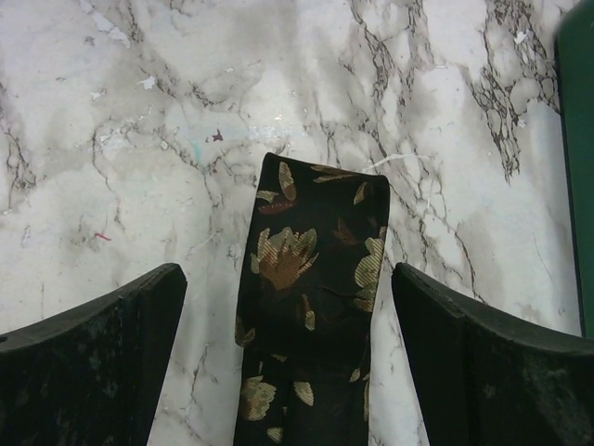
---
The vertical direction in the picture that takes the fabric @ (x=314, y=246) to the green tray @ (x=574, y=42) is up.
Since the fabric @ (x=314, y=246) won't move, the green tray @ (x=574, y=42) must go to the left in the image to meet it.
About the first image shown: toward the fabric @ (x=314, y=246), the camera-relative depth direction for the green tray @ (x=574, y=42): closer
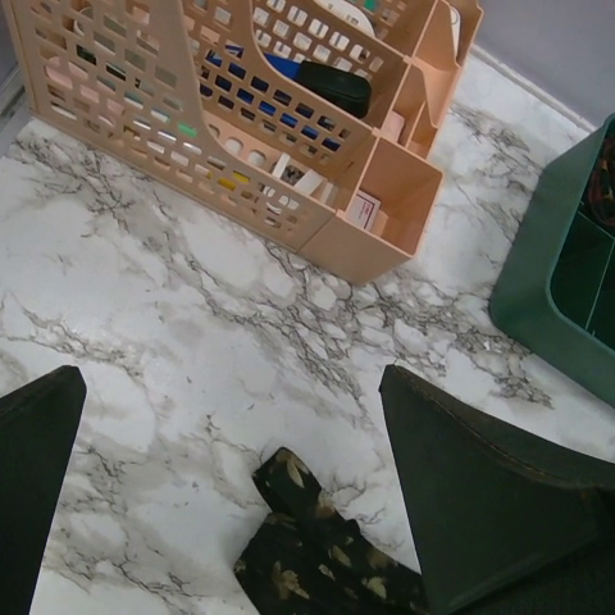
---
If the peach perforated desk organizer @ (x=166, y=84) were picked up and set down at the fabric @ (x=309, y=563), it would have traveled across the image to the right.
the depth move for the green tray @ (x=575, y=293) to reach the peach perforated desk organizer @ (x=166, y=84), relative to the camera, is closer
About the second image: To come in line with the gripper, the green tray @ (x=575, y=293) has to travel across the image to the left.
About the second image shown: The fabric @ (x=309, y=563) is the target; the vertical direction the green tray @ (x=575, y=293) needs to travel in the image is down.
